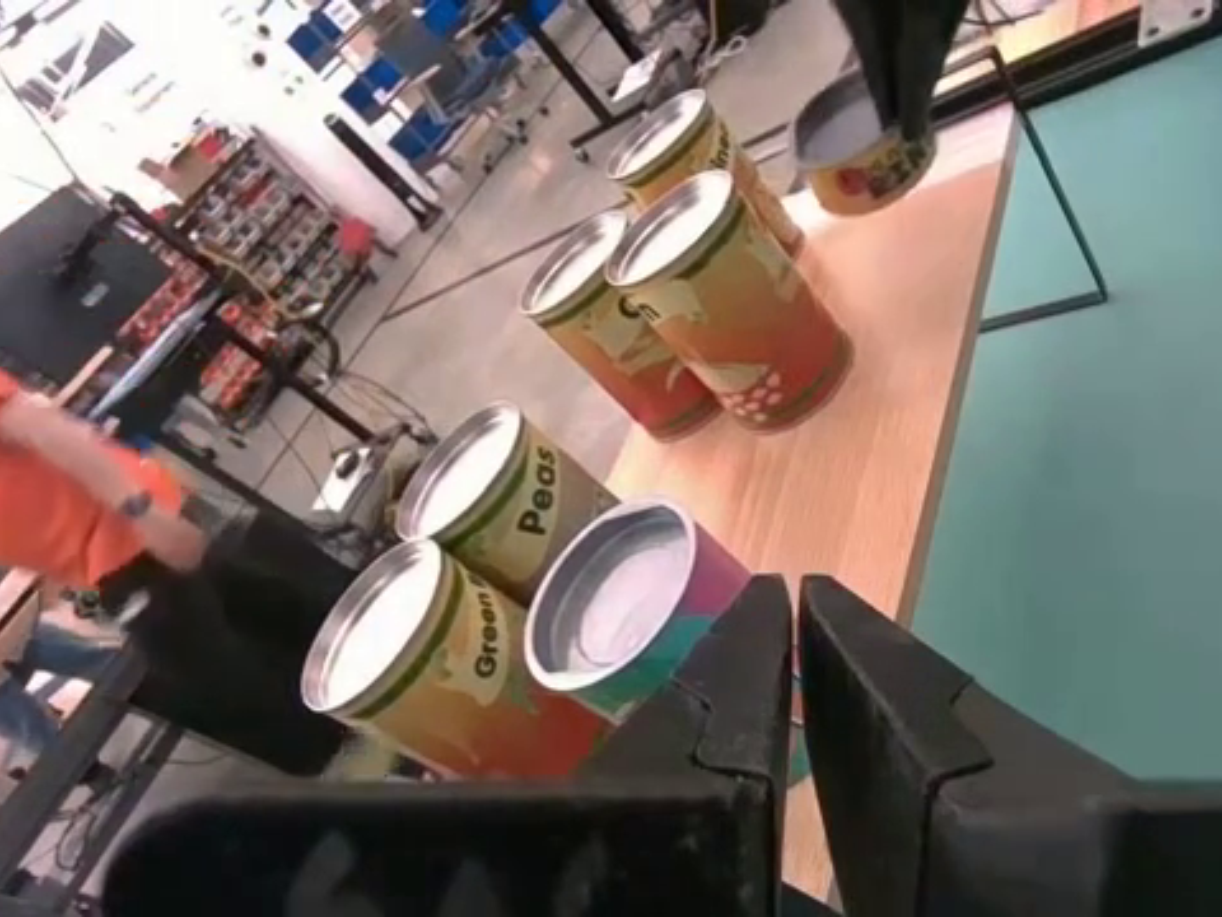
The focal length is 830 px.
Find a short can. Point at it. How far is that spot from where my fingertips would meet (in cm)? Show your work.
Where the fingertips would meet: at (794, 610), depth: about 11.0 cm
Short can: at (645, 582), depth: about 24.3 cm
Forward = object depth - fingertip depth = 24.3 - 11.0 = 13.3 cm
Right of the fingertips: about -3.1 cm
Down from the fingertips: about 1.5 cm
Straight-line distance = sqrt(forward^2 + right^2 + down^2) = sqrt(13.3^2 + (-3.1)^2 + 1.5^2) = 13.7 cm
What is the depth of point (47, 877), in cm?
249.4
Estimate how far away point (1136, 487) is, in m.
0.42
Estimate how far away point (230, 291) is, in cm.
303.8
